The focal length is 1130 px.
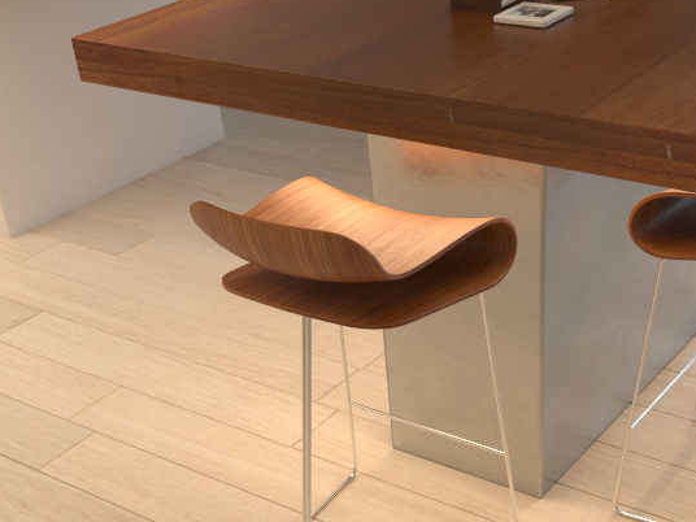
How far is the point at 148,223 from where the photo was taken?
372 centimetres

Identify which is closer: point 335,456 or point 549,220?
point 549,220

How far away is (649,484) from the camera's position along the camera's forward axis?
2.26 metres

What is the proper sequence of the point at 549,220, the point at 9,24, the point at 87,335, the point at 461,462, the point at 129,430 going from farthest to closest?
the point at 9,24 > the point at 87,335 > the point at 129,430 > the point at 461,462 > the point at 549,220

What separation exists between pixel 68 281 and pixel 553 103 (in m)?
2.15

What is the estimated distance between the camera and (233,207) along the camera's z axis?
3793 millimetres

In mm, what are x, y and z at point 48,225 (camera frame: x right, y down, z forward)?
(-954, -102, 3782)

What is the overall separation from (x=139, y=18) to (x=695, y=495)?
4.52 ft

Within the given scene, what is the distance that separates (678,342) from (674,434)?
349 millimetres

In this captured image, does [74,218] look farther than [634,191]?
Yes

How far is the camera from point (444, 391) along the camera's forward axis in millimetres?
2297

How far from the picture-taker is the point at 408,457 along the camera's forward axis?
242 cm

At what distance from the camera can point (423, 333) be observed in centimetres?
227

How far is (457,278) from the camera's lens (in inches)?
73.8

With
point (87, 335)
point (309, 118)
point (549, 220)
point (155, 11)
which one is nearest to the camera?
point (309, 118)

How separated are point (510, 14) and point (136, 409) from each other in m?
1.32

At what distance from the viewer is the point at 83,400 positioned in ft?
9.08

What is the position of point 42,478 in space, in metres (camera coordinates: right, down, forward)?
(-0.67, 0.47, 2.48)

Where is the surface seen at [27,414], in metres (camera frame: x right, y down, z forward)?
(-0.76, 0.37, 2.73)

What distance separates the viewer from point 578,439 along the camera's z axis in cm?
234

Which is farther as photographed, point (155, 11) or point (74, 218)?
point (74, 218)

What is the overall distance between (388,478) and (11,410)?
98 centimetres

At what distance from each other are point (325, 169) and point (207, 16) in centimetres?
193
